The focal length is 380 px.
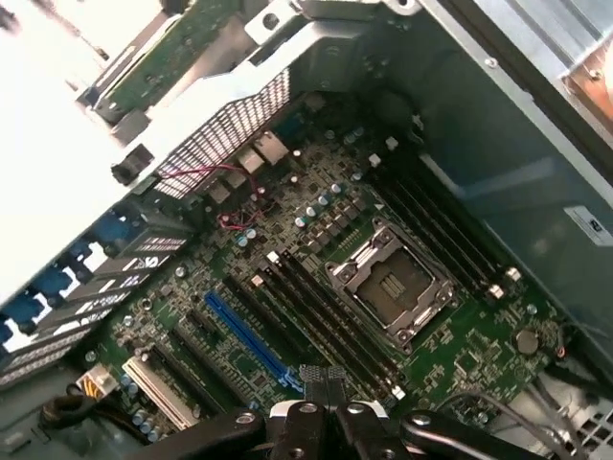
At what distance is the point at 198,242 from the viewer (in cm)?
31.7

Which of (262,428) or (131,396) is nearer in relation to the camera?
(262,428)

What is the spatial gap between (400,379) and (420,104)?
8.38 inches

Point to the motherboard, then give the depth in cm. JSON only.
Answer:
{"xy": [460, 356], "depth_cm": 32.0}

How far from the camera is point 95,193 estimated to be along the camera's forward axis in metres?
0.17

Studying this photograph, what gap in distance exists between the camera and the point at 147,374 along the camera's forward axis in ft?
0.99

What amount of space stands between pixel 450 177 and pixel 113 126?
0.28 metres

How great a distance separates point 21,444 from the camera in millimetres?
227

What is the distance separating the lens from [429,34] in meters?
0.20

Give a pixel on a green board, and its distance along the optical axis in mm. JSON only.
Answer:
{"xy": [177, 49], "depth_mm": 282}

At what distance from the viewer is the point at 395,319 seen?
0.32m

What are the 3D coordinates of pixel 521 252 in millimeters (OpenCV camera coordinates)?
(177, 15, 307)

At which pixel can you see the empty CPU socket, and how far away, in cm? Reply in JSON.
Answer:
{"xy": [388, 282], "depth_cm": 31.9}

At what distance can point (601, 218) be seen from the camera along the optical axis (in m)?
0.20

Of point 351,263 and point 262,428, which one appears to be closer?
point 262,428

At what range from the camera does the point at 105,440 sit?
28.0 centimetres

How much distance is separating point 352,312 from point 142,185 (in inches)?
8.00

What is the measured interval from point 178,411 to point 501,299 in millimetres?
284

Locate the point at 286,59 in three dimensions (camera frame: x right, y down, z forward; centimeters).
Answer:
(-0.9, -8.7, 18.8)

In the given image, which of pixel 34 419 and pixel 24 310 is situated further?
pixel 34 419
